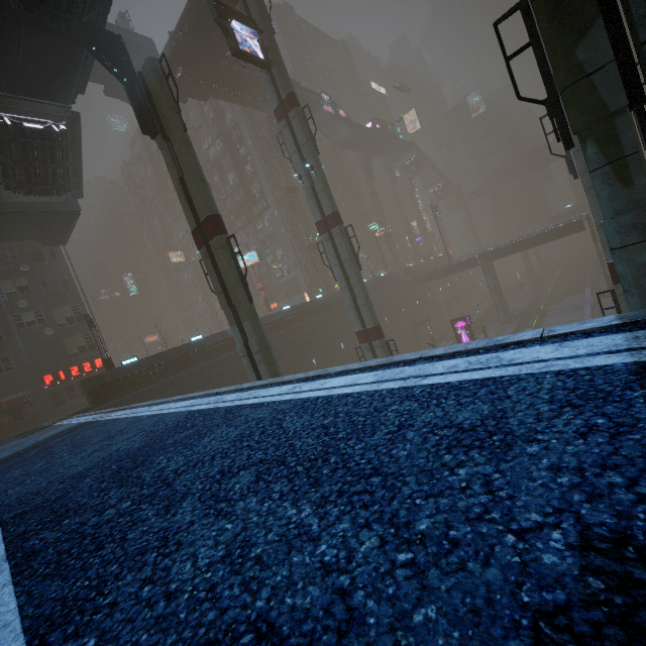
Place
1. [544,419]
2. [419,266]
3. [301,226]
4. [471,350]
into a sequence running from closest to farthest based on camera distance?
1. [544,419]
2. [471,350]
3. [301,226]
4. [419,266]

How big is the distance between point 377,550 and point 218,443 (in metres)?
2.61

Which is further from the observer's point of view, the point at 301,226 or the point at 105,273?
the point at 105,273

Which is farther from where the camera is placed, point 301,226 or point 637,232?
point 301,226

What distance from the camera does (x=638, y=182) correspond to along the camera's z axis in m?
6.62

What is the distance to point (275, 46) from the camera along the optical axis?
2316cm

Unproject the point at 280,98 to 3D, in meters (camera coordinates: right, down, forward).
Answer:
(-3.16, -16.55, 23.80)

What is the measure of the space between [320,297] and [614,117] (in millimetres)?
35888

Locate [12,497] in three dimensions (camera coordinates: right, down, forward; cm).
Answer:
(-444, 249, 462)

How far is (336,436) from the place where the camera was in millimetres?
2566

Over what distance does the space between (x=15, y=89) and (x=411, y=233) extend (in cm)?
6878

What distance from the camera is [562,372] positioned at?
7.29 ft

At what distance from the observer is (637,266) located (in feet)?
22.7

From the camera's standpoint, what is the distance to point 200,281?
71375 millimetres

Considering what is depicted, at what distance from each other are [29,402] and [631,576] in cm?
3797

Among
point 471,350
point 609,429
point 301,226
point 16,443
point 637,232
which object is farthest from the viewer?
point 301,226

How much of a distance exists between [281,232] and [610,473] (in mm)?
55450

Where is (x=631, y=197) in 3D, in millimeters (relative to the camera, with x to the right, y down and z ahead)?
(6433, -2622, 6738)

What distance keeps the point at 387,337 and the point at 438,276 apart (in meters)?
15.4

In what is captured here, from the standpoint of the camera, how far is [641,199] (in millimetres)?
6656

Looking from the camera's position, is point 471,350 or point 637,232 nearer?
point 471,350

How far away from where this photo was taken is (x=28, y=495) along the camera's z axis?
14.4ft

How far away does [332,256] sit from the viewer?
24.9m
